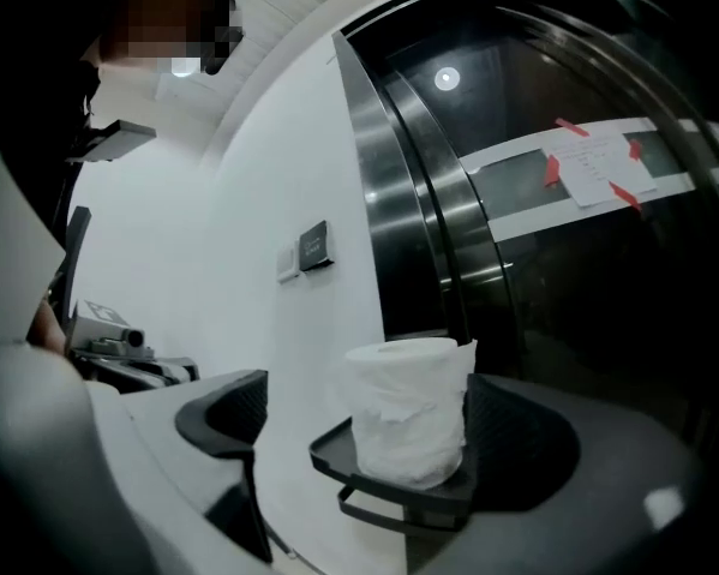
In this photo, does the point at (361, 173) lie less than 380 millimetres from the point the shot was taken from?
yes
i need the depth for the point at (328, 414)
302 millimetres
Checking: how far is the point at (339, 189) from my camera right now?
358 millimetres
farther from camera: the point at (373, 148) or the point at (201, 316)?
the point at (201, 316)
